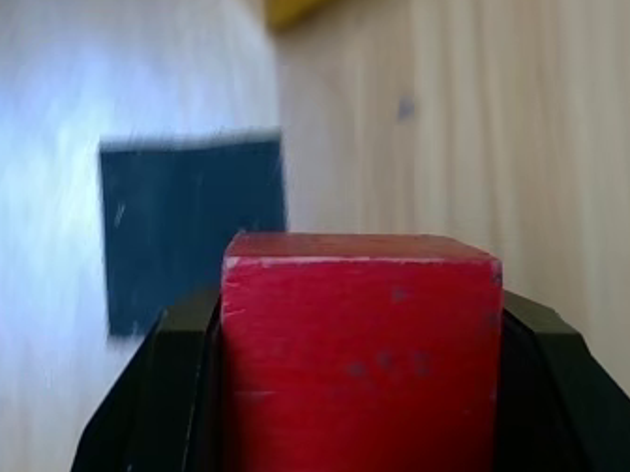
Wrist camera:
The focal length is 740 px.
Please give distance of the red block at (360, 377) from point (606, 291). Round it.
5 inches.
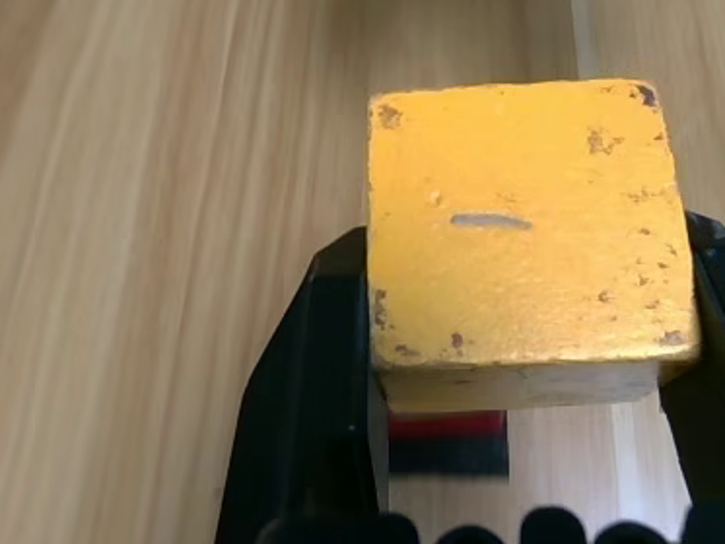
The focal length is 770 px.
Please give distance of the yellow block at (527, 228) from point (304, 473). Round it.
2 inches.
